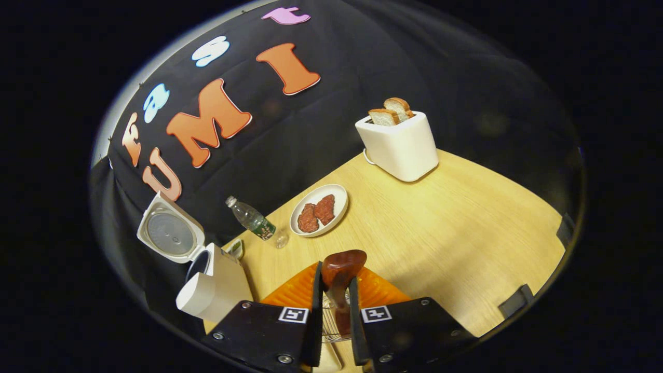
1. Calculate the distance from the surface at (441, 123) to the surface at (273, 77). (in inches)
29.2 inches
2. Would you say the surface at (273, 77) or the surface at (441, 123) is farther from the camera?
the surface at (441, 123)
3. Compute the depth of the surface at (306, 164) in camera coordinates. (in inches)
26.4 inches
